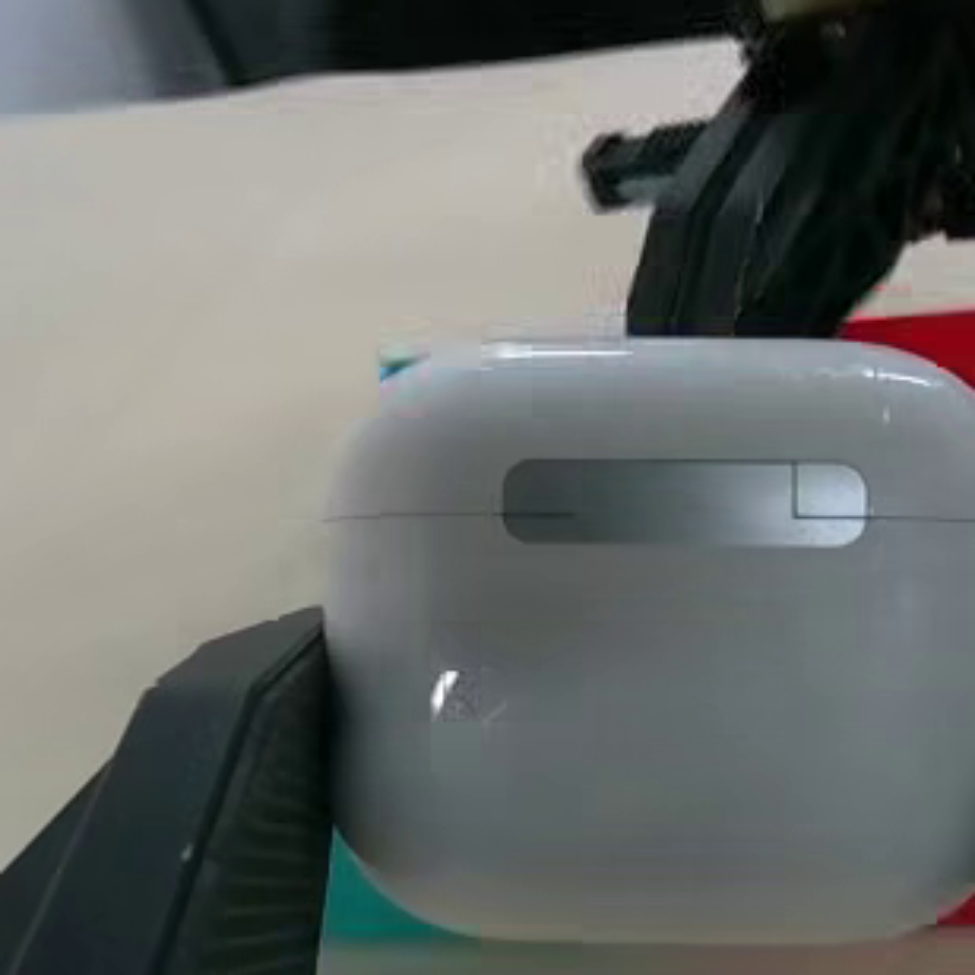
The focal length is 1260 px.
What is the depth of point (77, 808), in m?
0.071
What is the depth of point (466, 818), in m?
0.088
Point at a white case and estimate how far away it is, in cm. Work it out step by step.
Location: (679, 609)
Opposite edges: (677, 340), (677, 938)
Size in pixels = 938 − 340 = 598 px
Actual size ≈ 4.3 cm
Depth = focal length × actual size / size in pixels = 1260 × 4.3 / 598 = 9.1 cm
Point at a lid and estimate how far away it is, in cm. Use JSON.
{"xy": [473, 413], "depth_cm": 8.7}
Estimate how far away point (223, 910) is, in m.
0.067
